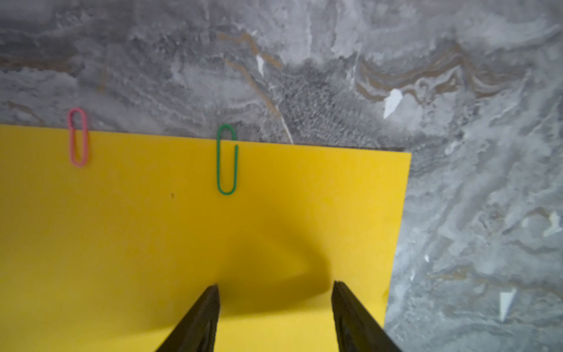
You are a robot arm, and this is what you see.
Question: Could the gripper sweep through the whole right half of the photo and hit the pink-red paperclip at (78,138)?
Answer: No

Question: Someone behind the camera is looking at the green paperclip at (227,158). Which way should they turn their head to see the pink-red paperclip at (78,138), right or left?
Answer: Left

